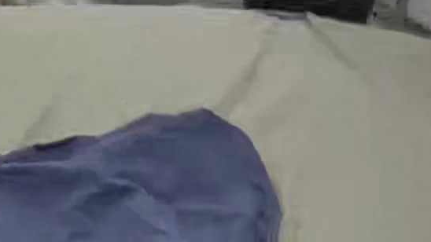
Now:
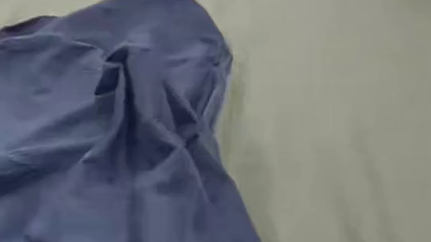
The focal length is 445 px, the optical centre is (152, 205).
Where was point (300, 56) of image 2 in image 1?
[348, 207]
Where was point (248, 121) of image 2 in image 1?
out of view
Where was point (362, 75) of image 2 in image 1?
[410, 233]
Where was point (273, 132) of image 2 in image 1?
out of view
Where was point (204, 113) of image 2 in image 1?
out of view
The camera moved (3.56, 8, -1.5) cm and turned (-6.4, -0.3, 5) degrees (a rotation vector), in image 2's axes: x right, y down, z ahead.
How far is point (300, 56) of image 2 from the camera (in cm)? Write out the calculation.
In image 1: (348, 207)
Lens distortion: too large to triangulate
Depth by eye ~ 37.3 cm
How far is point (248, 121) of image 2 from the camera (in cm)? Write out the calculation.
In image 1: out of view, so can't triangulate
Depth by eye ~ 30.4 cm
